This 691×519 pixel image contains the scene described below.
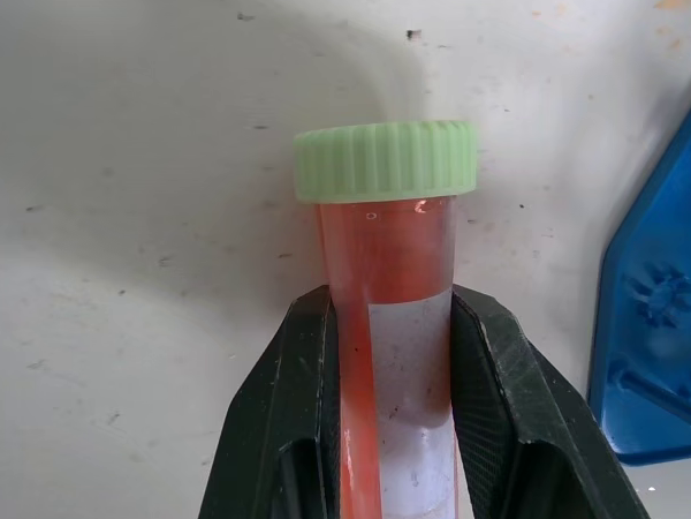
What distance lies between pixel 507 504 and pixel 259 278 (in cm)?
6.6

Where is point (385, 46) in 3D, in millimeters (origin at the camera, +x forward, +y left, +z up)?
(99, -9, 46)

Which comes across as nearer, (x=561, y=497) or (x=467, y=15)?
(x=561, y=497)

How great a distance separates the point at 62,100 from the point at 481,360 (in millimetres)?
91

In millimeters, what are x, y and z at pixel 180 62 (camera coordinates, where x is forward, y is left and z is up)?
(91, 33, 39)

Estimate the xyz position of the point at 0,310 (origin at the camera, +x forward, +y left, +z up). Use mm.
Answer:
(97, 73, -11)

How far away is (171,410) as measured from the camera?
4.30 inches

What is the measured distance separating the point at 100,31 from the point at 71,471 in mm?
98

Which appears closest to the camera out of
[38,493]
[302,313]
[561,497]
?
[561,497]

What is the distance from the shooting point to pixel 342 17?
9.5cm

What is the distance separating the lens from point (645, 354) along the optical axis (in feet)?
0.422

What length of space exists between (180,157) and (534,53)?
8.4 cm

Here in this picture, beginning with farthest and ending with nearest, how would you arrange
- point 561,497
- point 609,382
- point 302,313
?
point 609,382 > point 302,313 > point 561,497

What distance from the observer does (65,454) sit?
0.351 feet

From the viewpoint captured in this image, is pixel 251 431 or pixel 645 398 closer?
pixel 251 431

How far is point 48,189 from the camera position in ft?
0.303

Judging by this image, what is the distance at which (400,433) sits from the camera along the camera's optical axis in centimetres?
8.8

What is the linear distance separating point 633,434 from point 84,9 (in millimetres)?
177

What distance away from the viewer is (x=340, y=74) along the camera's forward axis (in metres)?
0.098

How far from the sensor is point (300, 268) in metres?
0.106

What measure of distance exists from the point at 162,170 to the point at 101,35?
27 millimetres

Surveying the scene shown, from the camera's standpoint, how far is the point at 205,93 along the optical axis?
0.093m
